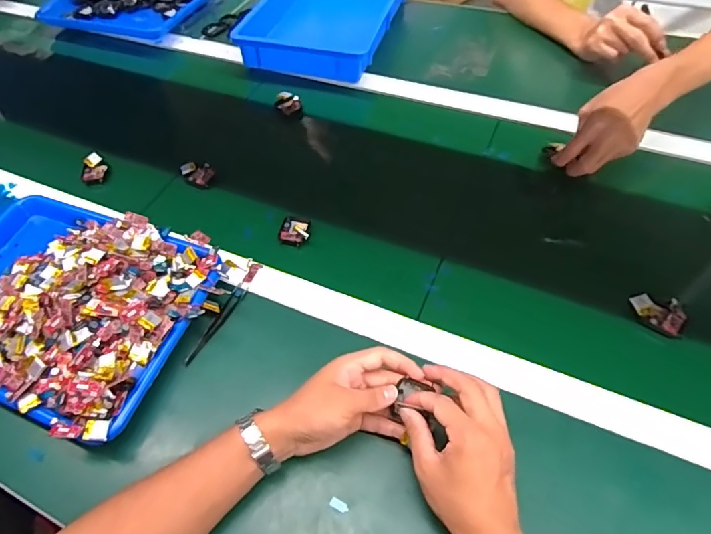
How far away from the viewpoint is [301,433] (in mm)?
421

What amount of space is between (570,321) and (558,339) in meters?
0.026

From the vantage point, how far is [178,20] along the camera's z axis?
0.913m

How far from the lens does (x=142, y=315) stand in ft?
1.609

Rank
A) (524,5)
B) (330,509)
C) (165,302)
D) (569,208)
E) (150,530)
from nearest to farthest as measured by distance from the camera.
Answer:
1. (150,530)
2. (330,509)
3. (165,302)
4. (569,208)
5. (524,5)

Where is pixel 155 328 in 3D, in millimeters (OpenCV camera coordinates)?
(-213, 66, 496)

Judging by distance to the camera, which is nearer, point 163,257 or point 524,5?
point 163,257

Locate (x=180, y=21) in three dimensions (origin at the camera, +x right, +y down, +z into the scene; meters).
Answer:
(-0.346, -0.482, 0.922)

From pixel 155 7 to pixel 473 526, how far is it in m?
1.044

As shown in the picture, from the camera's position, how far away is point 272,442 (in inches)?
16.55

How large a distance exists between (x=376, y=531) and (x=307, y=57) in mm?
686

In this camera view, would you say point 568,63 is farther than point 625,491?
Yes

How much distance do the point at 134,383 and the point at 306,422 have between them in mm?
192

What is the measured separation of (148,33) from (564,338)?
876mm

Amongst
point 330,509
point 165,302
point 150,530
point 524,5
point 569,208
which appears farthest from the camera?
point 524,5

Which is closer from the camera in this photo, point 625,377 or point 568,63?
point 625,377

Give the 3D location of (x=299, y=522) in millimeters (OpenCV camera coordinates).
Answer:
(-51, 230, 433)

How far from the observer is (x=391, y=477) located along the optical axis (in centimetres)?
45.4

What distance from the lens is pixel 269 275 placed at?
59.6 cm

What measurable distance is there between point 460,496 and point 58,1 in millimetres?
1166

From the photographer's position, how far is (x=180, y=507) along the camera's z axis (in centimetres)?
38.5

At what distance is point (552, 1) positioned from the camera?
2.761 feet

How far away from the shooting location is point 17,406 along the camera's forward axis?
45.0cm
